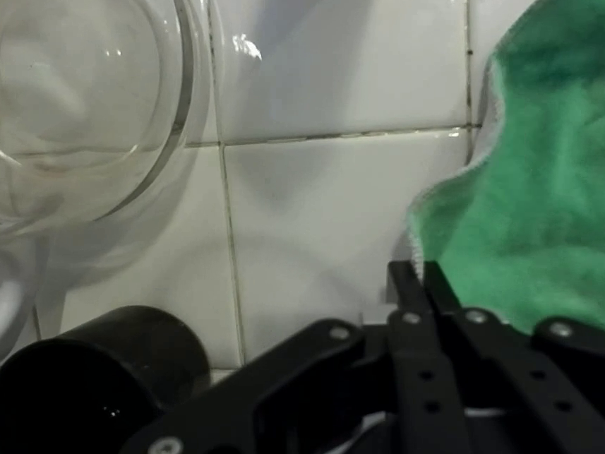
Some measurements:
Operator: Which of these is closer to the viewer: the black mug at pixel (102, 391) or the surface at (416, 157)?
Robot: the surface at (416, 157)
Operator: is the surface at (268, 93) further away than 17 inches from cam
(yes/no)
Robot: no
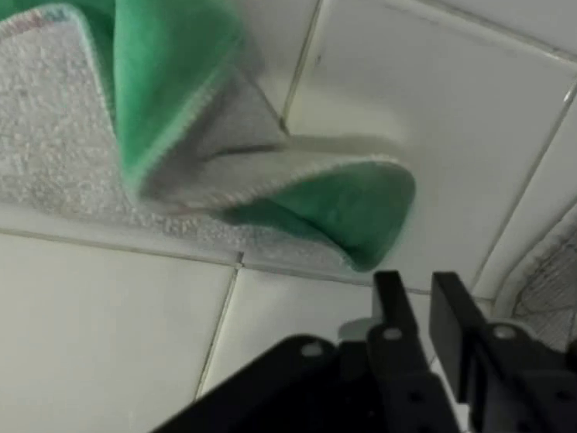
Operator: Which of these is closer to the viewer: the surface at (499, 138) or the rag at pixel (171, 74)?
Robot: the rag at pixel (171, 74)
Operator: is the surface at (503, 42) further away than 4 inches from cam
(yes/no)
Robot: yes
